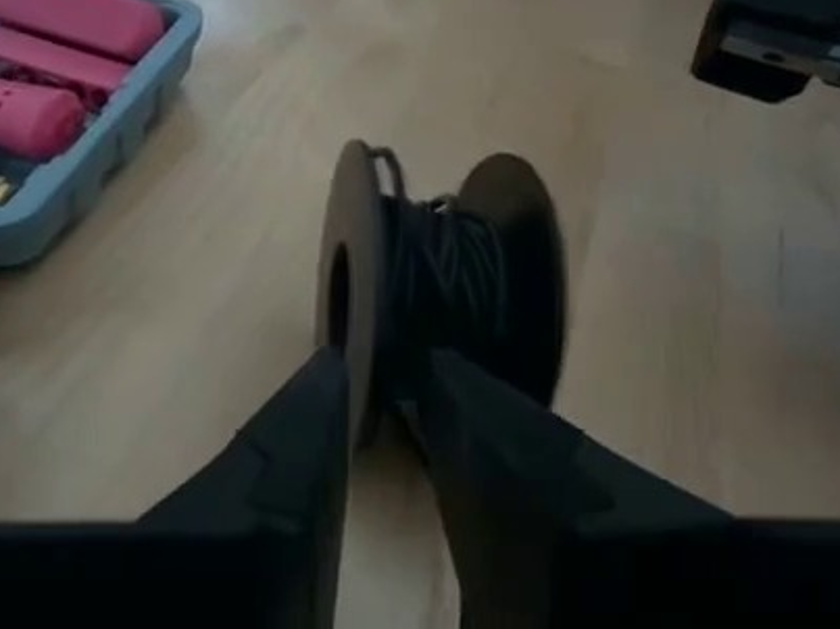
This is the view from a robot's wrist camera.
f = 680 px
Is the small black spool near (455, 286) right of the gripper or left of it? Right
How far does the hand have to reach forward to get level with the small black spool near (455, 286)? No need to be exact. 2 cm
